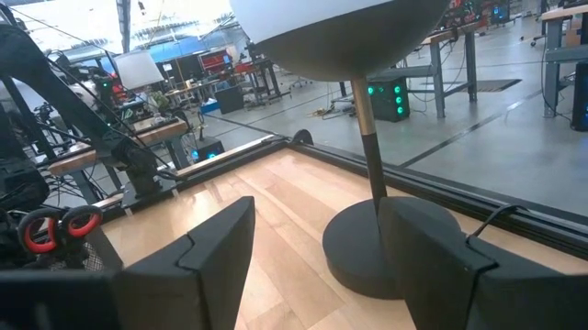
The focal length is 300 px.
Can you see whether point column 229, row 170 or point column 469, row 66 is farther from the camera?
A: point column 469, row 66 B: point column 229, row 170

A

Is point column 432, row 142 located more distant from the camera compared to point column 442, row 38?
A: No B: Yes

A

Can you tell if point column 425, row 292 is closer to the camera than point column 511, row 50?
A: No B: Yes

B

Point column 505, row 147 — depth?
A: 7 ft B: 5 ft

A

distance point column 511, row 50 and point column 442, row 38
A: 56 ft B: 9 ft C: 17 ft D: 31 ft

B

